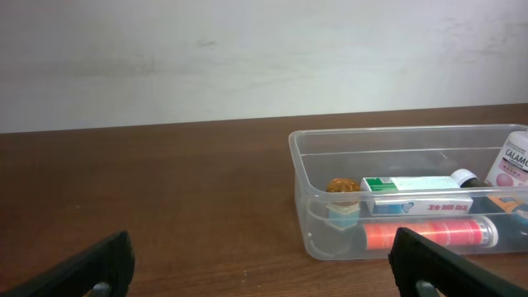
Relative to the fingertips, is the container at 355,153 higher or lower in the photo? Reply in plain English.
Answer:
In the photo, the container at 355,153 appears higher than the fingertips.
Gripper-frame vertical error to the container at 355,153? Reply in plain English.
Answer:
Move 9.2 cm down.
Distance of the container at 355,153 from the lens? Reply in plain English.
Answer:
It's 35.9 cm away.
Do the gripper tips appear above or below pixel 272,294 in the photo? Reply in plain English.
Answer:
In the photo, the gripper tips are above pixel 272,294.
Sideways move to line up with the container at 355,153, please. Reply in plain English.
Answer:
Estimate: 12.0 cm right.
